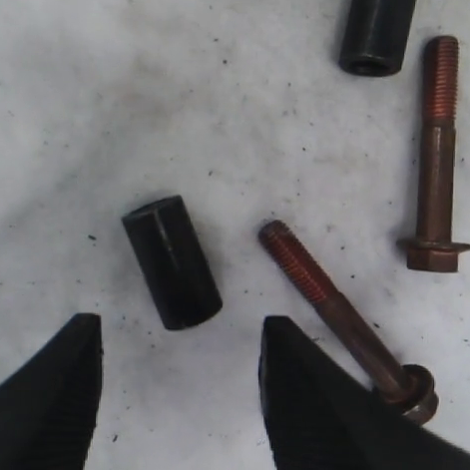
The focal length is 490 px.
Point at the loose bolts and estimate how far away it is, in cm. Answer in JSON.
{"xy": [334, 305], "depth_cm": 14.5}
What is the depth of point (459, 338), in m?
0.165
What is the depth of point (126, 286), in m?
0.140
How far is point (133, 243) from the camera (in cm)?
13.1
